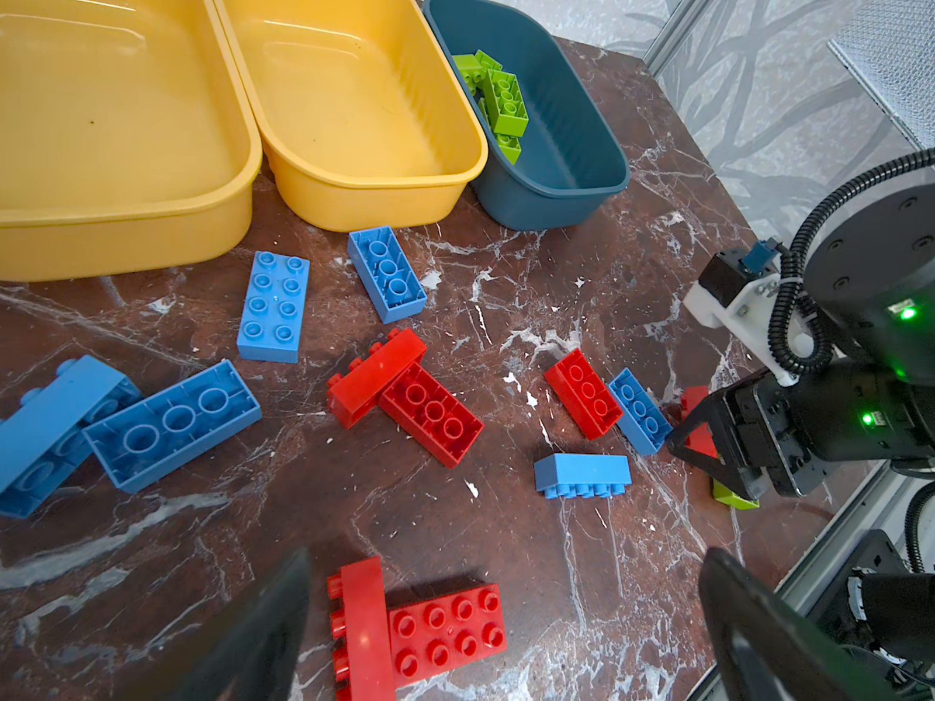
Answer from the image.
Q: If the camera had to dodge the blue lego at (278, 281), which way should it dodge, right or left?
A: right
Q: To drop the blue lego at (278, 281) out of the shot soonest, which way should the camera pan, left or right?
A: right
